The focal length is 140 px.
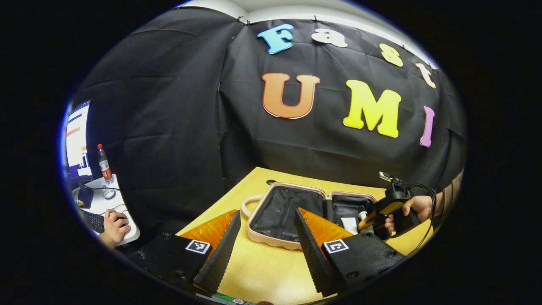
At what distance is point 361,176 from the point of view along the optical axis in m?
0.613

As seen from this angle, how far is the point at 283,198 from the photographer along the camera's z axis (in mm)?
461

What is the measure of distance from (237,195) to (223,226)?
1.331 feet

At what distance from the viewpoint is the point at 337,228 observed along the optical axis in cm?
9.2

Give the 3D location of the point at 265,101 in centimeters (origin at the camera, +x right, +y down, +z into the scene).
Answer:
(-2.4, -32.4, 67.6)

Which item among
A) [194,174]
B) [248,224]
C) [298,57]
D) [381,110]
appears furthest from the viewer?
[194,174]

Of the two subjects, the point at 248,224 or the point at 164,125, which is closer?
the point at 248,224

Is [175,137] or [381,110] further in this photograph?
[175,137]

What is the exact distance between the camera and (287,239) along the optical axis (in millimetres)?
264

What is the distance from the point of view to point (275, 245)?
266 millimetres

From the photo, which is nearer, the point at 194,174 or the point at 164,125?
the point at 164,125

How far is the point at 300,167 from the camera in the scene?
715 millimetres

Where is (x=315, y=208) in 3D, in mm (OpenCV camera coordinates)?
(153, 205, 406)

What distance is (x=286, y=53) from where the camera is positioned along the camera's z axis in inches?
22.42

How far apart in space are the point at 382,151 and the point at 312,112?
0.449 metres

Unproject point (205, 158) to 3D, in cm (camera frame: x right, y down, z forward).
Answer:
(-39.0, 2.4, 75.3)

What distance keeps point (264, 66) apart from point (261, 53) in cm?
13.5

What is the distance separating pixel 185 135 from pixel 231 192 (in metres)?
0.447

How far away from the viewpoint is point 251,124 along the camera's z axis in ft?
2.384

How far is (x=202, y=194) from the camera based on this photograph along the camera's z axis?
79.0 cm

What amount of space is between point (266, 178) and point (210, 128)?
45.6 centimetres

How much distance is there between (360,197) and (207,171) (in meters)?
0.840

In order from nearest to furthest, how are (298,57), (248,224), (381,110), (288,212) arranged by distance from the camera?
(248,224) < (288,212) < (381,110) < (298,57)
